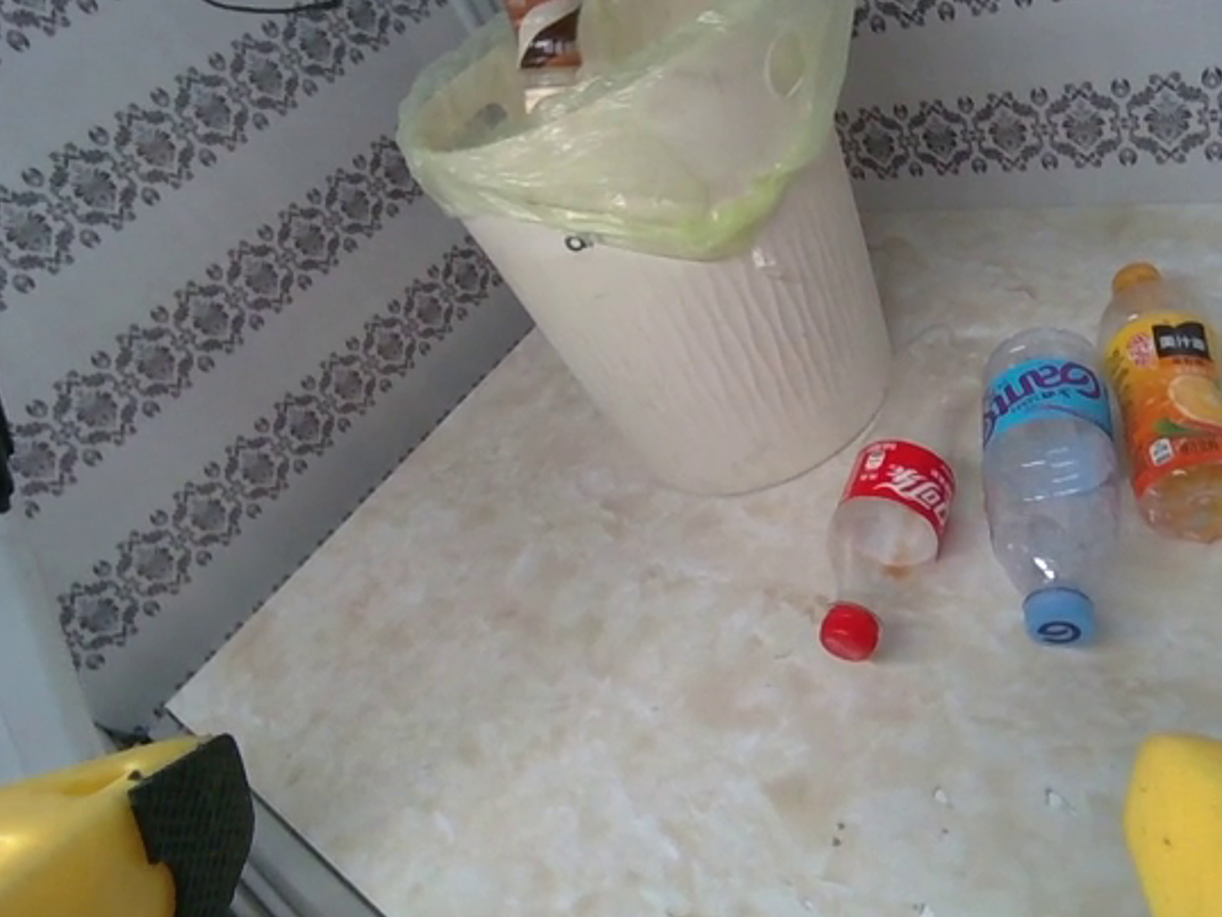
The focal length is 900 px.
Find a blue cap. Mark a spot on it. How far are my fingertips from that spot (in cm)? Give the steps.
Where the fingertips would meet: pixel (687, 780), depth ≈ 9.3 cm
Blue cap: pixel (1057, 613), depth ≈ 42.7 cm
Ahead = object depth - fingertip depth = 42.7 - 9.3 = 33.4 cm
Right of the fingertips ≈ 17.9 cm
Down from the fingertips ≈ 4.7 cm
Distance = sqrt(ahead^2 + right^2 + down^2) = sqrt(33.4^2 + 17.9^2 + 4.7^2) = 38.2 cm
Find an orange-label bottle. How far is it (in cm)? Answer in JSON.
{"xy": [1184, 422], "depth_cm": 45.4}
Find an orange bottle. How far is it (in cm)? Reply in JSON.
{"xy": [1204, 483], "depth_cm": 43.7}
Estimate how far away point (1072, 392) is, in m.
0.49
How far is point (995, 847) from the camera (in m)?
0.40
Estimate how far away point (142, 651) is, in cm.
78.8
